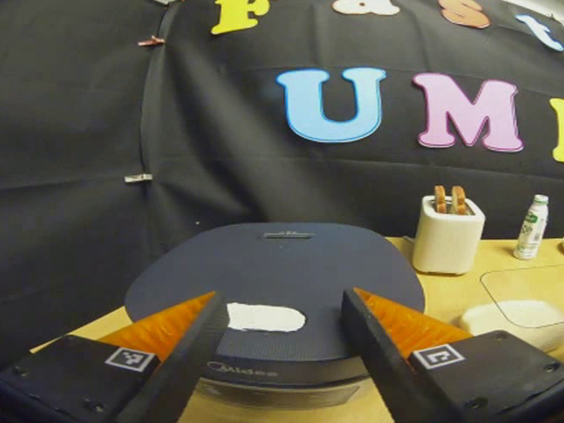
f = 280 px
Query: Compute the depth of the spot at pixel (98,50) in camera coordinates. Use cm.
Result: Around 63.4 cm
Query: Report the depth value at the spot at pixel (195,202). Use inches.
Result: Around 39.5 in
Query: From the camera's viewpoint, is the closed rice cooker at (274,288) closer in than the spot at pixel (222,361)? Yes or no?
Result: No
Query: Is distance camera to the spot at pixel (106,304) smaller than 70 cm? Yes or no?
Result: No
